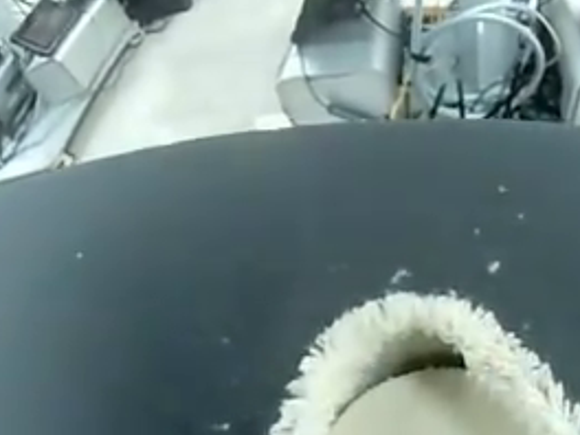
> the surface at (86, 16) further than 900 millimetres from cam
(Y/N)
Y
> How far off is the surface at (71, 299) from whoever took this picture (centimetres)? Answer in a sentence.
The range from the camera to the surface at (71, 299) is 19.5 centimetres.
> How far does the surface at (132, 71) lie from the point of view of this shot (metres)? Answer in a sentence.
The distance between the lens and the surface at (132, 71) is 1.737 metres.
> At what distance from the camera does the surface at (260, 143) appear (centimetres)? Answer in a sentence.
The distance between the lens and the surface at (260, 143) is 19.9 centimetres.
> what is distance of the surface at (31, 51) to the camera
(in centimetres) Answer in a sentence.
The camera is separated from the surface at (31, 51) by 144.6 centimetres.
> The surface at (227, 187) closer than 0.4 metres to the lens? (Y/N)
Y
